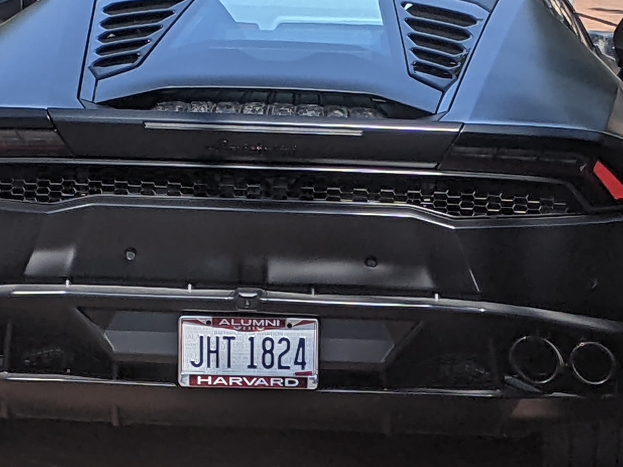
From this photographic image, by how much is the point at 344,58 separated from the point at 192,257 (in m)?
0.74

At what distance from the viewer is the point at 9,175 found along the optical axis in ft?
16.7

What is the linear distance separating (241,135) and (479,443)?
61.9 inches

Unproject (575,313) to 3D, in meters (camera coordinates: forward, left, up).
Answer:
(5.00, -0.65, -0.20)

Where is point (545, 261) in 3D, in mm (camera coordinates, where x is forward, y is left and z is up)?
(4952, -567, -69)

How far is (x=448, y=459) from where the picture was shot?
5.93m

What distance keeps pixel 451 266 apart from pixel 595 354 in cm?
47

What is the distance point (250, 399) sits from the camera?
508cm

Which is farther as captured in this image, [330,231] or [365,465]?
[365,465]

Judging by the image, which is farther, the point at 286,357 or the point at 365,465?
the point at 365,465

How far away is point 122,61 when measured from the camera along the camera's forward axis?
5.37m

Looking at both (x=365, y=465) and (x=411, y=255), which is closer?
(x=411, y=255)

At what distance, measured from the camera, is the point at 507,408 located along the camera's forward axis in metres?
5.07

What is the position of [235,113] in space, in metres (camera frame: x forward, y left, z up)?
(5.03, 0.19, 0.29)

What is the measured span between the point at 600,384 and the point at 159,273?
1.13 meters

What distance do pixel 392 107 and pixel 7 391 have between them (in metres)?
1.20

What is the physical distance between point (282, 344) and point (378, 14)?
120 centimetres

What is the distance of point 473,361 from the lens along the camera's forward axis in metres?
5.03

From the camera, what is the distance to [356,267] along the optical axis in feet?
16.1

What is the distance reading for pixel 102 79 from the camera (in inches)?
207

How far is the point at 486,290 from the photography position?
4911mm
